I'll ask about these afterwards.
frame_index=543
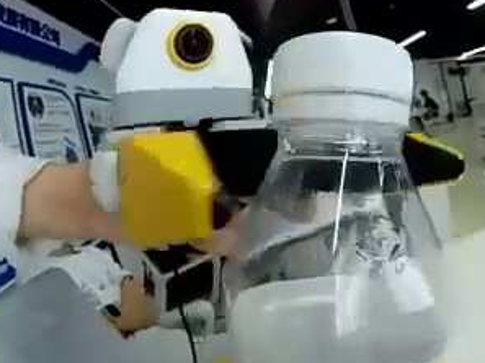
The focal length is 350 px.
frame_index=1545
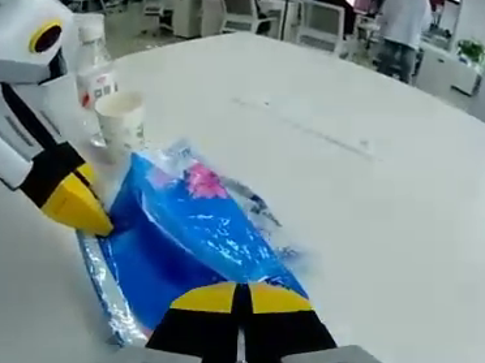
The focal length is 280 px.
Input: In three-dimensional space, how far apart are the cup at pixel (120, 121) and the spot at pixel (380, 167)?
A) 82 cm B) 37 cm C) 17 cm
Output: B
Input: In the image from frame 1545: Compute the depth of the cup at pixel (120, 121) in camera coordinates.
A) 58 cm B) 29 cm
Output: B
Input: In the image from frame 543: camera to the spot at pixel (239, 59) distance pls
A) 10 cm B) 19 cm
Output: B
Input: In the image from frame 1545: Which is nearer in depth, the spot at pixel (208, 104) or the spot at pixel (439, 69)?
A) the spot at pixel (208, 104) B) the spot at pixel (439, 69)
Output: A
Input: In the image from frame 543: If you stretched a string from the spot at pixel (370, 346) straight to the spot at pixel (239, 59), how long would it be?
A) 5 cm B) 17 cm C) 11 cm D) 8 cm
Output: B
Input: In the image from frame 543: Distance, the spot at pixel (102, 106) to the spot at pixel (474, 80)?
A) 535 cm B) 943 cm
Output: A
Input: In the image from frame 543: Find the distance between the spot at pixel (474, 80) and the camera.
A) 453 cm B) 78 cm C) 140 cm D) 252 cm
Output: A
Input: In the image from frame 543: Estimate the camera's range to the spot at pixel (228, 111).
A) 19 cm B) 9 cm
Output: A
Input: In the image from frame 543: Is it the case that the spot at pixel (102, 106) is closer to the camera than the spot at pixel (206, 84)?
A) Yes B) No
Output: B
